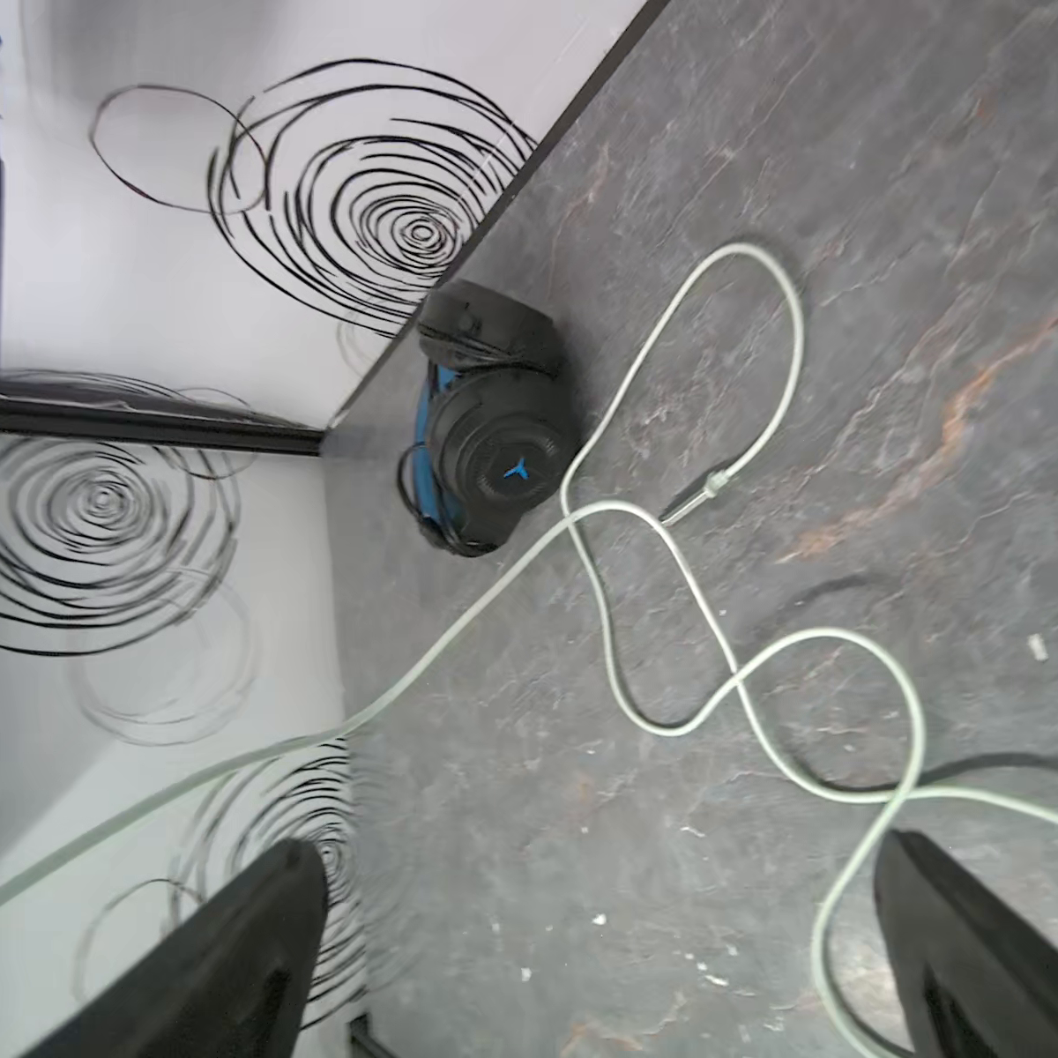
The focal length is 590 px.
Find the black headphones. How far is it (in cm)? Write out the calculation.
Position in the image: (490, 453)
Edges: (475, 555), (508, 298)
Span in the image = sqrt((508 - 475)**2 + (555 - 298)**2) = 259 px
True span ~ 17.2 cm
Depth = focal length * true span / span in the image = 590 * 17.2 / 259 = 39.2 cm
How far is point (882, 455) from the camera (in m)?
0.265
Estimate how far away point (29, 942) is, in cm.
59.5
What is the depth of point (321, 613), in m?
0.853
